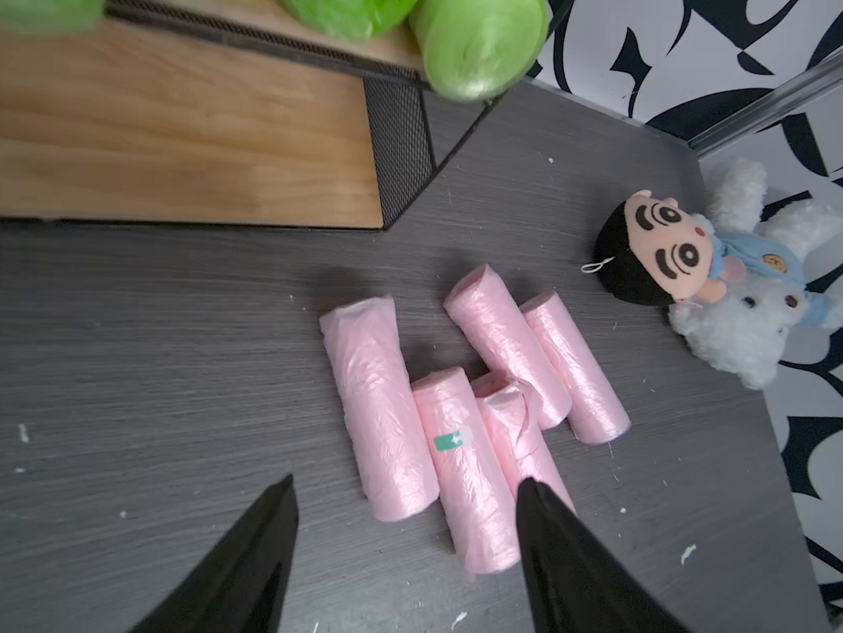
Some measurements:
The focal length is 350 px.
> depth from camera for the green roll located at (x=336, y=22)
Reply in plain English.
127 millimetres or so.
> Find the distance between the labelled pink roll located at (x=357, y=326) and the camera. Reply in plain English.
241 millimetres or so.
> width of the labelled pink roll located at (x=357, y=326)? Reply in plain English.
My estimate is 49 millimetres.
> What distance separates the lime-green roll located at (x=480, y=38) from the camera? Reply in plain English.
Roughly 130 millimetres.
